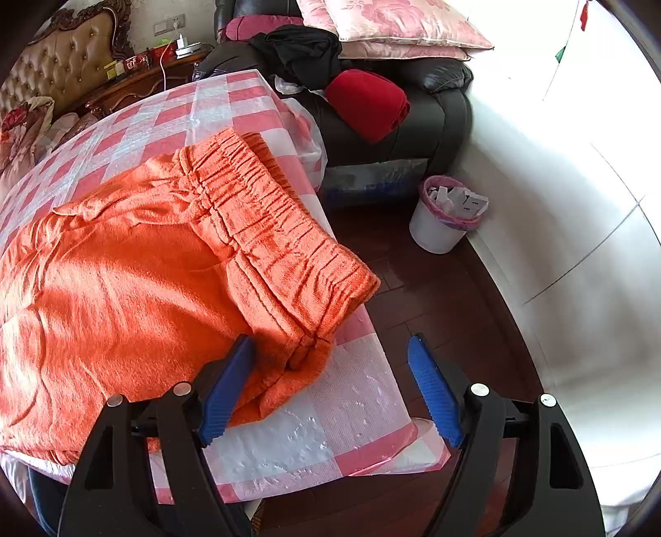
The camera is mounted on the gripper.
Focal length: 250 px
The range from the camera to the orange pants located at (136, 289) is 0.114m.
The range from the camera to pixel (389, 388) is 0.128m.
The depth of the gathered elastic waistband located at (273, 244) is 0.129m.
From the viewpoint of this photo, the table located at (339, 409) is 0.119m away.
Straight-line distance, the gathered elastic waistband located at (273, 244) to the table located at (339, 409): 0.093m.
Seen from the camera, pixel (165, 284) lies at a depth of 0.118m.
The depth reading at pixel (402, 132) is 0.647m.
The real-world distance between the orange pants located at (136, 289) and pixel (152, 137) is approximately 0.245m.
